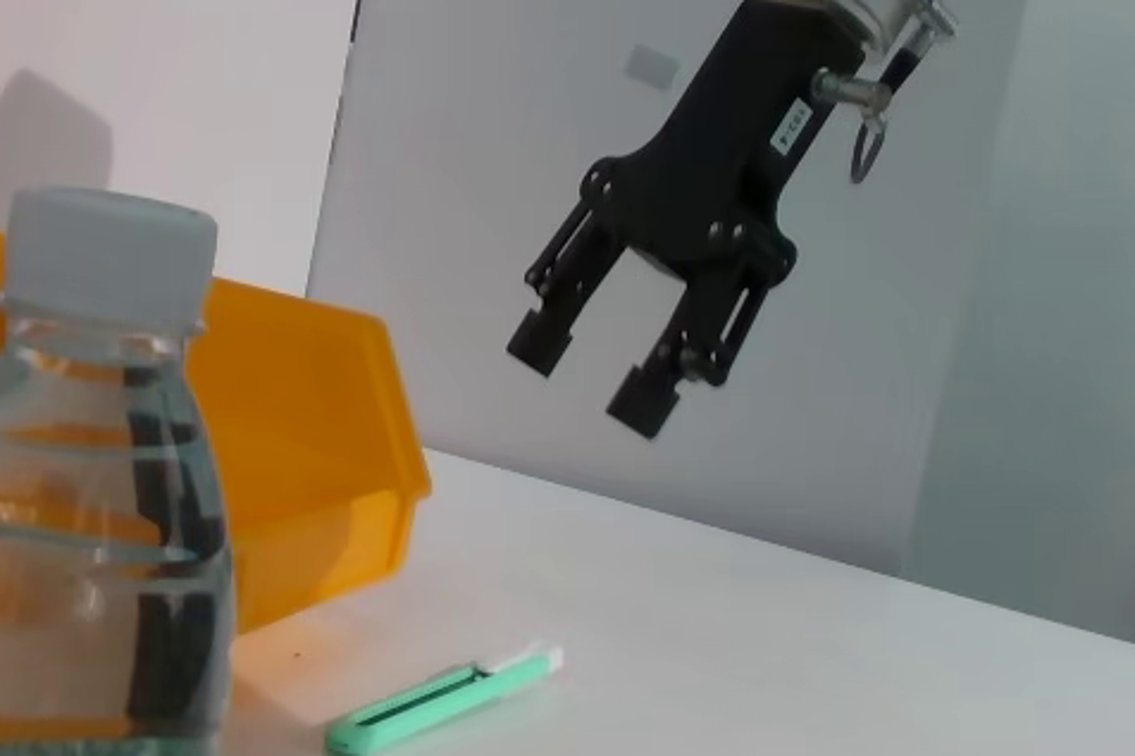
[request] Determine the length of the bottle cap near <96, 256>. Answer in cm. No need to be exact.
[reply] Approximately 3 cm.
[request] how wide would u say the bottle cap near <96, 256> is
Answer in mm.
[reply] Approximately 20 mm.
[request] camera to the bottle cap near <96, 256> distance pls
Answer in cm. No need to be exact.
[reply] Approximately 22 cm.
